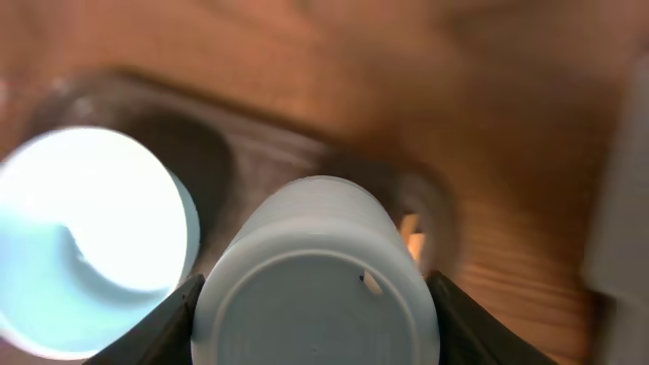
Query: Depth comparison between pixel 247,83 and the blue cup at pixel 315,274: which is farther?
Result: I think pixel 247,83.
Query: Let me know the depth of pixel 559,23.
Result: Its depth is about 22.6 cm.
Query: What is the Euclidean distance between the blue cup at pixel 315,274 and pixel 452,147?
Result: About 17.7 cm apart.
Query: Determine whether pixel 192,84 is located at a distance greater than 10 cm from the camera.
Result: yes
